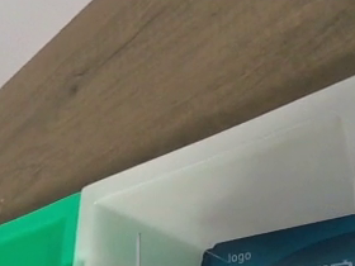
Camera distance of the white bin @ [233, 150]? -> 16.4 centimetres.
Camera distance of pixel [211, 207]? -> 20.0 centimetres.
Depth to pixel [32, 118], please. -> 45.3 centimetres.
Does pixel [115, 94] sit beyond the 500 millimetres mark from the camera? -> No.
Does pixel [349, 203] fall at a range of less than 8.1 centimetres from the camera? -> No.
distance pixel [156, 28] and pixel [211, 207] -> 20.2 centimetres.
